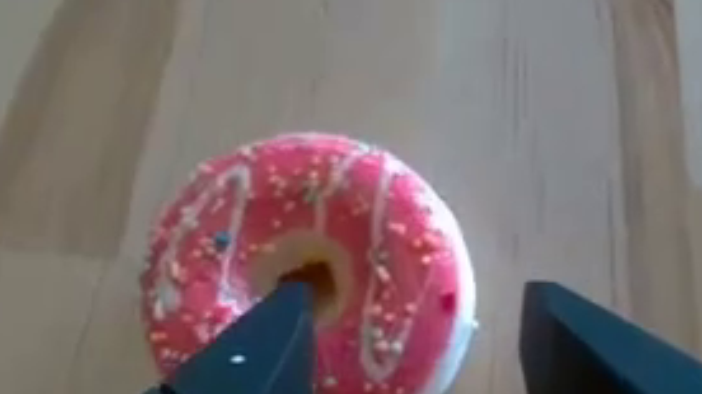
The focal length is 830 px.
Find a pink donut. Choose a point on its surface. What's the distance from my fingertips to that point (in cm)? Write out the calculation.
Where the fingertips would meet: pixel (433, 316), depth ≈ 10.9 cm
Pink donut: pixel (306, 207), depth ≈ 11.7 cm
Ahead = object depth - fingertip depth = 11.7 - 10.9 = 0.8 cm
Right of the fingertips ≈ -1.7 cm
Down from the fingertips ≈ -1.4 cm
Distance = sqrt(ahead^2 + right^2 + down^2) = sqrt(0.8^2 + (-1.7)^2 + (-1.4)^2) = 2.3 cm
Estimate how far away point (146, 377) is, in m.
0.127
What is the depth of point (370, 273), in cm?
11.2
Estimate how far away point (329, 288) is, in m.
0.117
